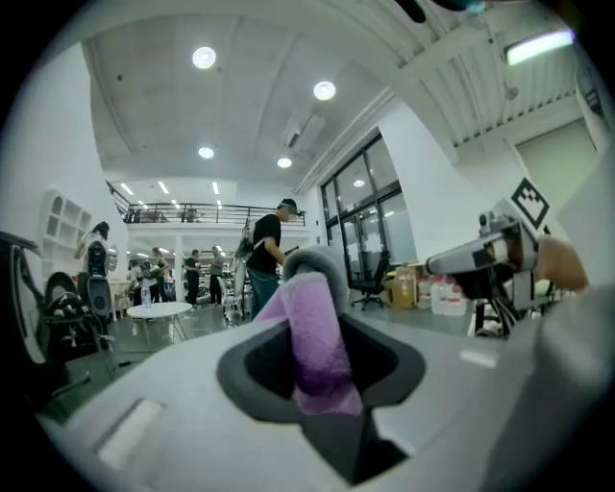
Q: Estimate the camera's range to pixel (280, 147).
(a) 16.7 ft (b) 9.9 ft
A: a
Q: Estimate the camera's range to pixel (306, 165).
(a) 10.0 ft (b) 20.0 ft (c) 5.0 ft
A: b
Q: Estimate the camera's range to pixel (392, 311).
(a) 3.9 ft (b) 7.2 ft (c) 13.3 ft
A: b
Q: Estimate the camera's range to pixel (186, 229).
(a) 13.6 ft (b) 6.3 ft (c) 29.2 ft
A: a
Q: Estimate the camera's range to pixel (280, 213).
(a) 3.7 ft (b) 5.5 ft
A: b
